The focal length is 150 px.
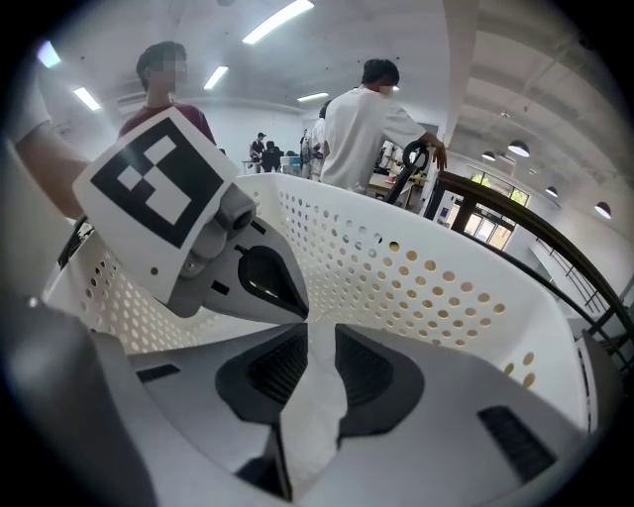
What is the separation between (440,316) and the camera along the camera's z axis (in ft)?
0.357

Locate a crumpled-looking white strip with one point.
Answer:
(309, 425)

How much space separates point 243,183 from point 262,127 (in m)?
6.443

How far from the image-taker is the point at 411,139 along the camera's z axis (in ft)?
1.903

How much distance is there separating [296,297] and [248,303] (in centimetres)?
5.8

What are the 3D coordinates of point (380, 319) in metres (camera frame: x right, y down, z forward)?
(0.073, 0.082, 0.166)

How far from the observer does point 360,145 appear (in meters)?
0.748

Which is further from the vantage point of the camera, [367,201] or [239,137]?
[239,137]

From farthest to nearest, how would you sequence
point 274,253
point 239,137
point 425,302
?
point 239,137
point 274,253
point 425,302

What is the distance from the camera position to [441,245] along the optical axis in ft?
0.310

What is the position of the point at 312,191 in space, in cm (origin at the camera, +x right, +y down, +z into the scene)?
(-1.0, -7.2, 17.3)

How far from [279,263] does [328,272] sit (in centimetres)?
7.7

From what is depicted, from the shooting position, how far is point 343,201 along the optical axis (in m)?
0.147

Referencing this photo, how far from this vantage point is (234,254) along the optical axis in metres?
0.115

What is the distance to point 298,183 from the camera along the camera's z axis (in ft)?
0.608

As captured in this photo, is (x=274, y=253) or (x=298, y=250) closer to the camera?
(x=274, y=253)

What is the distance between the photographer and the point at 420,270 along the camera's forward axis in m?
0.113

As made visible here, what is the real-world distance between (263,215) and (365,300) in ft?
0.664
